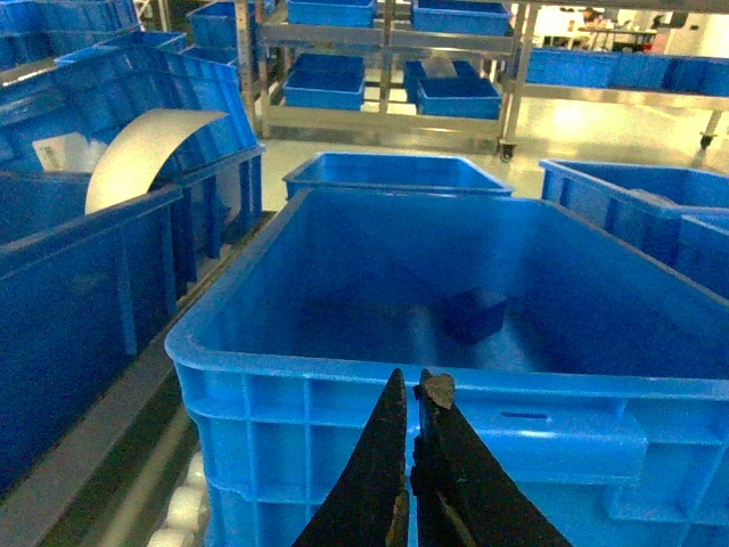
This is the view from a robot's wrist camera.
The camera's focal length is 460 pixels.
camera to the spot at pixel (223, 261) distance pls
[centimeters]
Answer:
About 75.4 cm
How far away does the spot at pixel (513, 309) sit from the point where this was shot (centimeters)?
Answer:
About 61.7 cm
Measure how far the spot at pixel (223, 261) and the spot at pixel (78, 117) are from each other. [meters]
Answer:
About 0.278 m
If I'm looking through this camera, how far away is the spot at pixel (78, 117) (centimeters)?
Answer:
About 57.2 cm
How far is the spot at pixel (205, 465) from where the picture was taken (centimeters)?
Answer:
About 22.0 cm
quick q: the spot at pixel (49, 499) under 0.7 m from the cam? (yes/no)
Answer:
Yes
